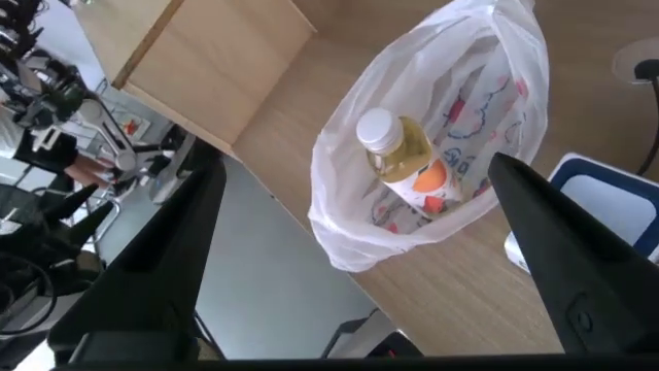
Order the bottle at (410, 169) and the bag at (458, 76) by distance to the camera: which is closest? The bottle.
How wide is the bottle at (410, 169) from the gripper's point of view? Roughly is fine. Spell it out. Fifty-eight millimetres.
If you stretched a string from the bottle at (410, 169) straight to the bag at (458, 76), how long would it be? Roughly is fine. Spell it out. Two hundred twenty-nine millimetres.
